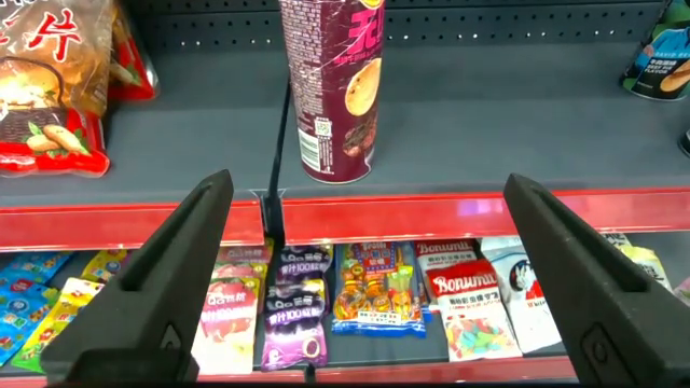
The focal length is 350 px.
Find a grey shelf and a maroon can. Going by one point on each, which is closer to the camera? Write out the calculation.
Grey shelf: at (486, 140), depth: about 34.3 cm
Maroon can: at (328, 97), depth: about 24.1 cm
Depths: 24.1 < 34.3
Answer: maroon can
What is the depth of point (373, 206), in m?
0.286
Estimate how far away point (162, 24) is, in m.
0.455
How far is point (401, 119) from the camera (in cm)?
37.0
